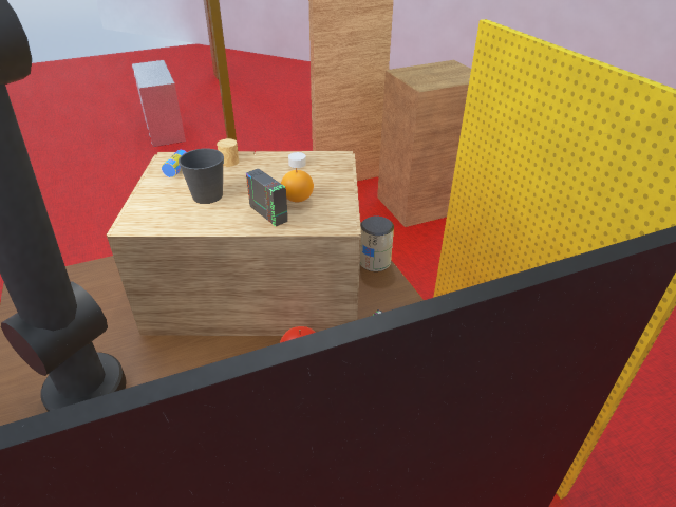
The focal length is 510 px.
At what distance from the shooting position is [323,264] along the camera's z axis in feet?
2.942

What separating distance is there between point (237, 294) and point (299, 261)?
0.143 m

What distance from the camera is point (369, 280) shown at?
1145mm

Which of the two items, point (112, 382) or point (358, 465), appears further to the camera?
point (112, 382)

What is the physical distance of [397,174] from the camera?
2.369 m

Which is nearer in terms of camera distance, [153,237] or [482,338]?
[482,338]

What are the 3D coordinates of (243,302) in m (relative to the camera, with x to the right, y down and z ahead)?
(-0.179, 0.093, 0.952)

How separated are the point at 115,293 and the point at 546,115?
1.028m

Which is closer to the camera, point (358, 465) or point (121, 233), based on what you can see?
point (358, 465)

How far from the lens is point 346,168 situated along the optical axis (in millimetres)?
1048

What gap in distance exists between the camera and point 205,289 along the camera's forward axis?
931 millimetres

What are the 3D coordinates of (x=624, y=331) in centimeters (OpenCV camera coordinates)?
(32.6, 8.8, 58.7)

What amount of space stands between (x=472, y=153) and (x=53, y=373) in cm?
113.0

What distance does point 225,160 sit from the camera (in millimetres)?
1044

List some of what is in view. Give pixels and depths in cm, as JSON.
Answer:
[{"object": "cup", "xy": [203, 179], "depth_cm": 89.6}, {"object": "box", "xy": [267, 196], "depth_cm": 85.7}, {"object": "battery", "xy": [172, 165], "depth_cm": 99.7}, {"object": "can", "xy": [376, 243], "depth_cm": 111.4}]

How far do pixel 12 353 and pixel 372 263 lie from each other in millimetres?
758

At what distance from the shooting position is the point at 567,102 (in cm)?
106.6

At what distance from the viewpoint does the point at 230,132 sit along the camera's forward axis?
7.433 feet
